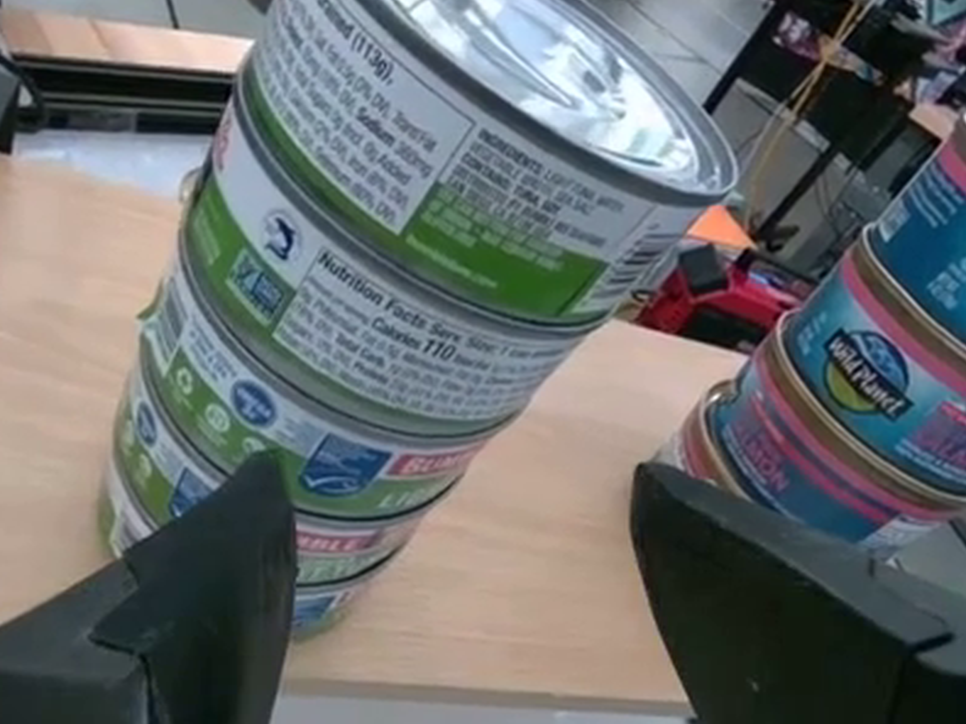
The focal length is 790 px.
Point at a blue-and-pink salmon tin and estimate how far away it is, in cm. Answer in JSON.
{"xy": [923, 399], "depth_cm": 22.5}
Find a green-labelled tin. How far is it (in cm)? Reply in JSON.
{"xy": [370, 473], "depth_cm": 15.4}
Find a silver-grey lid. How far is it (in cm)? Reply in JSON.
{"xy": [527, 42], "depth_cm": 12.7}
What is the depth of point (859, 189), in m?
2.837
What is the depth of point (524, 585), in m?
0.261
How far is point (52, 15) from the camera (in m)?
0.677
